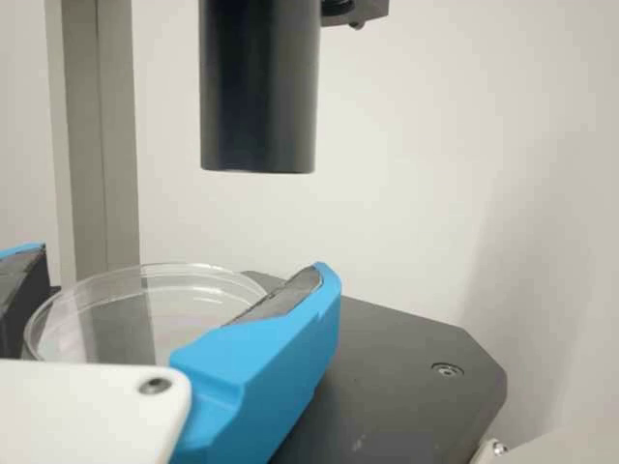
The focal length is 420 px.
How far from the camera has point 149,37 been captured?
0.509 meters

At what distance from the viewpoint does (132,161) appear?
27.9 centimetres

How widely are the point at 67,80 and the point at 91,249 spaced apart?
3.99 inches

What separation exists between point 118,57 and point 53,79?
39 millimetres

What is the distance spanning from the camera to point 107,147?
0.265m

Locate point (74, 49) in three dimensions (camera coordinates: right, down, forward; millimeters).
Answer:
(-133, -103, 241)

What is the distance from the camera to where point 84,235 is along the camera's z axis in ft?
0.875

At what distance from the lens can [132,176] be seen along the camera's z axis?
0.281m

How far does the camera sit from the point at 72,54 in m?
0.240

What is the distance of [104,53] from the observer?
0.253 meters

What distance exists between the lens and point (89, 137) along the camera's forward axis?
10.08 inches

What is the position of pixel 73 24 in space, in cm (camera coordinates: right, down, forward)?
(-13.2, -11.5, 23.8)
